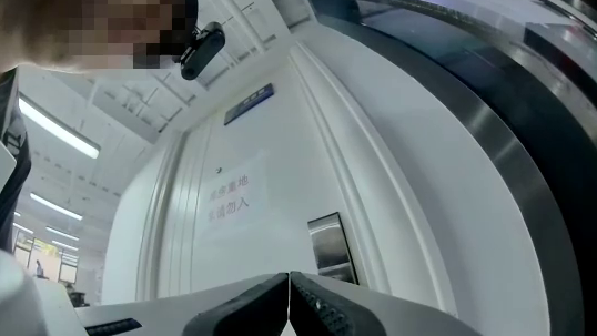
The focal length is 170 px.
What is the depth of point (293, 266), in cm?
32.4
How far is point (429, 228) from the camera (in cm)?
18.8
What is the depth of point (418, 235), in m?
0.191
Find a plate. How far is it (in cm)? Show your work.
Pixel: (331, 246)
Opposite edges: (314, 256), (349, 247)
Span in the image = √((349 − 314)² + (256 − 247)²) = 36 px
Physical span ≈ 6.7 cm
Depth = focal length × physical span / span in the image = 170 × 6.7 / 36 = 31.6 cm
